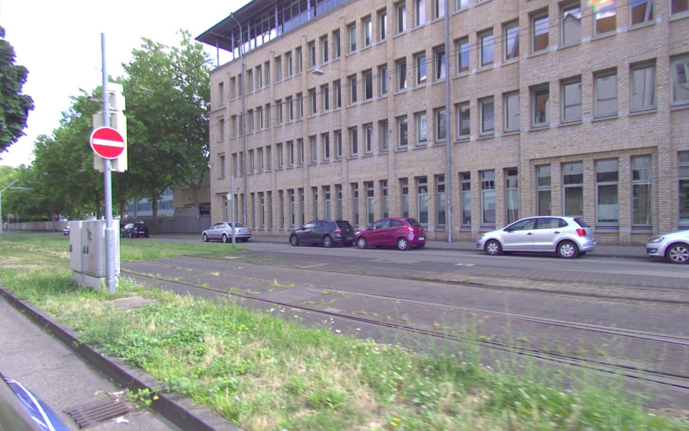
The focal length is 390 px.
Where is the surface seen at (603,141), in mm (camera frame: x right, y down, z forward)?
(10571, -2907, 15716)

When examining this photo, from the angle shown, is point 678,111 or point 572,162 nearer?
point 678,111

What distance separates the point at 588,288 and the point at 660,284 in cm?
152

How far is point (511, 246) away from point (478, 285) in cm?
650

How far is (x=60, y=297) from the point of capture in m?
7.36

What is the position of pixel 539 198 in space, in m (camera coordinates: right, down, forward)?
(9.06, -0.77, 17.91)

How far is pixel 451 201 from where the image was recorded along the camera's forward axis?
20.2 meters

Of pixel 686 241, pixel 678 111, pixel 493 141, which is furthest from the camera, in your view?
pixel 493 141

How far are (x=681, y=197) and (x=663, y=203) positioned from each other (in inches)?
24.6

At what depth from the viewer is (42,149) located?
57565 millimetres

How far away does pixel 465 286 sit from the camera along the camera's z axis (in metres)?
8.23

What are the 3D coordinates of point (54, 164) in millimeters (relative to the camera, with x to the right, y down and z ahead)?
(-44266, -7482, 59928)

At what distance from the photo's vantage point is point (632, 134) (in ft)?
49.5

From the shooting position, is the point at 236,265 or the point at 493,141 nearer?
the point at 236,265

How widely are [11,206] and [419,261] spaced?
95807 mm

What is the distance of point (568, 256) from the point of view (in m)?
12.6

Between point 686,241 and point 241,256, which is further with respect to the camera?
point 241,256

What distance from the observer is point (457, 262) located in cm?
1279

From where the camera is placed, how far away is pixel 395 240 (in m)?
17.5

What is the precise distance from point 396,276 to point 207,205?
3755 cm

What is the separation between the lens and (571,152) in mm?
16487

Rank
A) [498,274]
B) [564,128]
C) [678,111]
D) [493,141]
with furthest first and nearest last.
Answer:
[493,141] → [564,128] → [678,111] → [498,274]

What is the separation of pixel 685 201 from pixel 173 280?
18.0m
